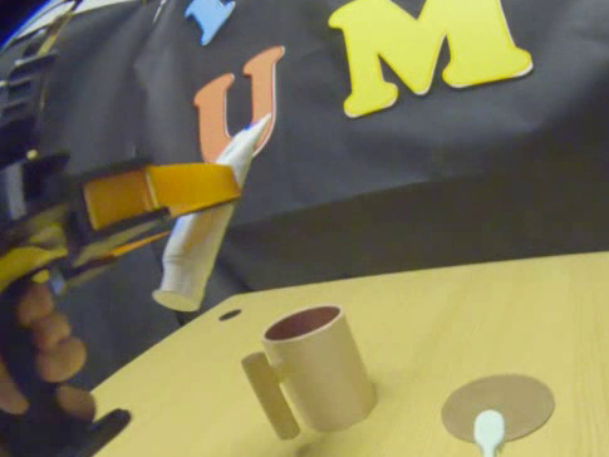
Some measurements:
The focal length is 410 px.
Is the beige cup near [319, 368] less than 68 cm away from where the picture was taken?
Yes
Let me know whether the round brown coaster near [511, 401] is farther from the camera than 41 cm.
No
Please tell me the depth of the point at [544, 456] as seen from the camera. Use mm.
I'd estimate 180 mm.
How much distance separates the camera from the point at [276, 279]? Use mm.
Looks like 986 mm.
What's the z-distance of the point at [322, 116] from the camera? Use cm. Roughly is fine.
It's 84 cm away.
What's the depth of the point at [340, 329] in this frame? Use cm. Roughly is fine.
Roughly 32 cm.
